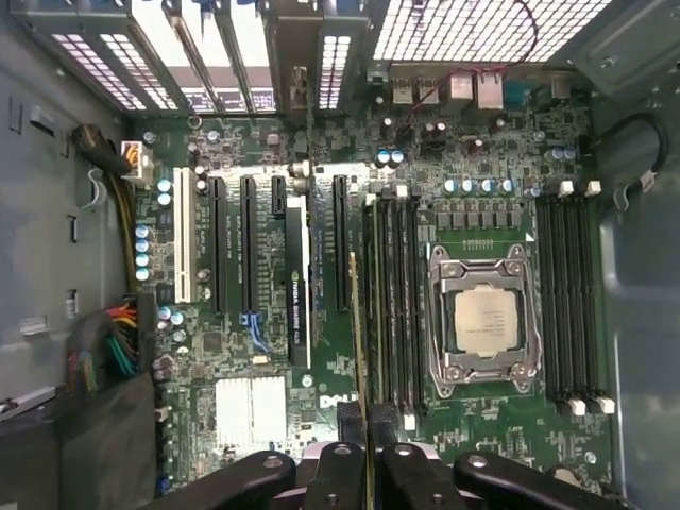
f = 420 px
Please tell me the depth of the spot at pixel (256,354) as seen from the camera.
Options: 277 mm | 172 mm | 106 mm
277 mm
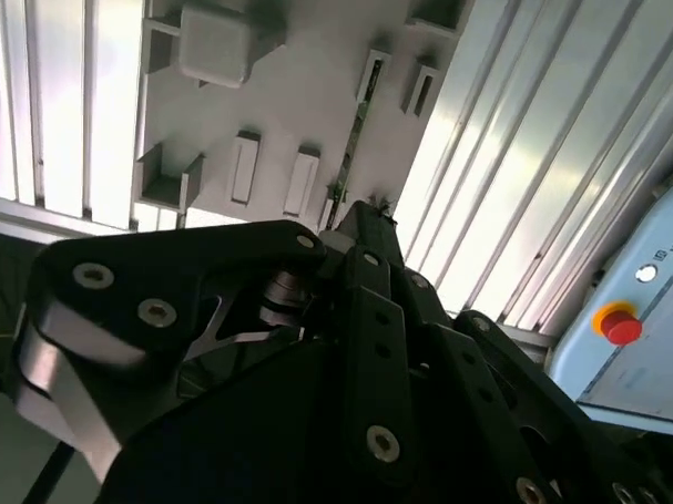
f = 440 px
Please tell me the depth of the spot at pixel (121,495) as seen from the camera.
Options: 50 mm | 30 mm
50 mm
